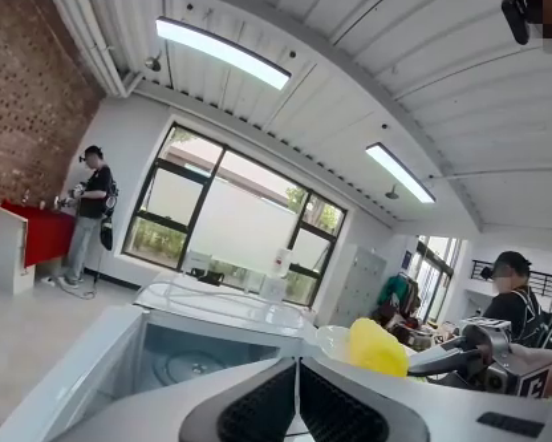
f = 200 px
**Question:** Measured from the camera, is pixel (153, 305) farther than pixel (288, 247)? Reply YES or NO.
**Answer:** NO.

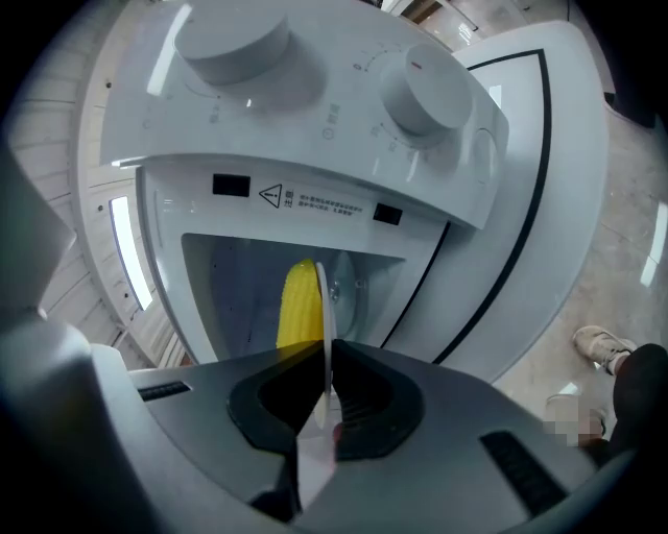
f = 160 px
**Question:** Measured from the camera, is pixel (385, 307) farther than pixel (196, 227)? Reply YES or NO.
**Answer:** YES.

